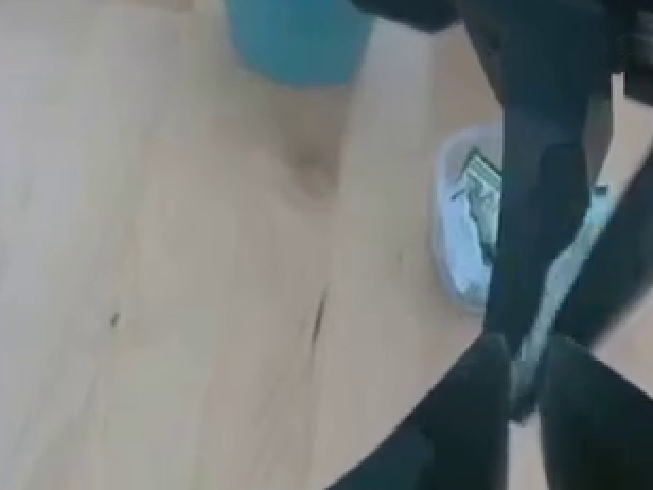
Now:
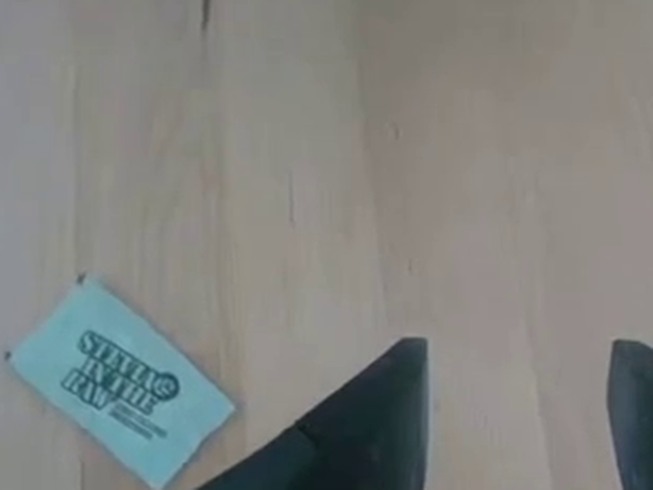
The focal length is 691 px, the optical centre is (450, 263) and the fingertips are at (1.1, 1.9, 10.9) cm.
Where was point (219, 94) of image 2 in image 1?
[318, 389]
